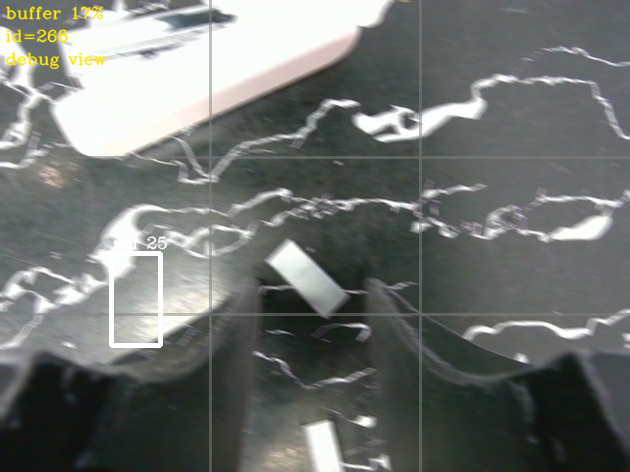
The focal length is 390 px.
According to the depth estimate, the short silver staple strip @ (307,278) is 15.4 centimeters from the camera.
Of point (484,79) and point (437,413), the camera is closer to point (437,413).
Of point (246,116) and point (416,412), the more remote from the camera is point (246,116).
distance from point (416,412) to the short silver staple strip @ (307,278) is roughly 8.5 centimeters
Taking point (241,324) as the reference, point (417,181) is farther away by 5.4 centimeters.
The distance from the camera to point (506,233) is 15.9 centimeters.
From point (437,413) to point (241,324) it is 5.5 centimeters.
